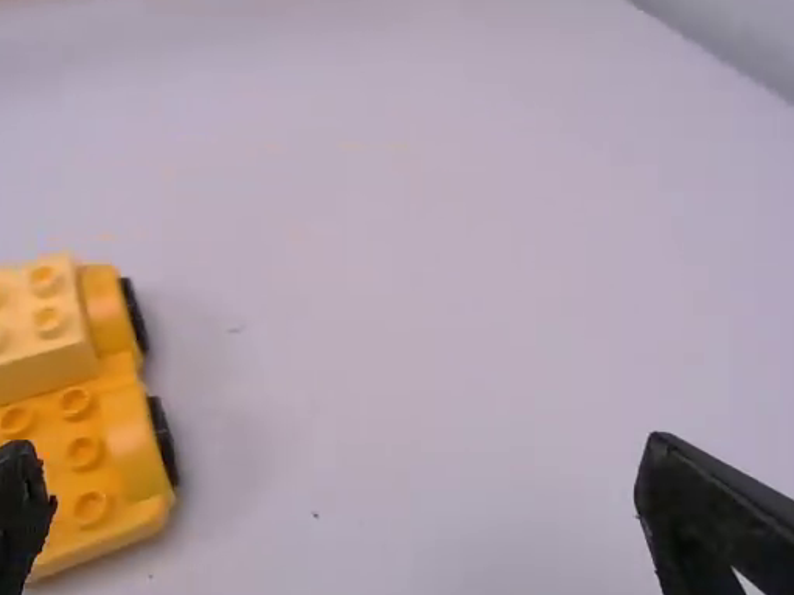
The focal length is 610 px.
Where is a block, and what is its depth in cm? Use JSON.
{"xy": [22, 327], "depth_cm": 16.8}
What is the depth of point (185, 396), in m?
0.198
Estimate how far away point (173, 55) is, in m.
0.342
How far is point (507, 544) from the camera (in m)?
0.169
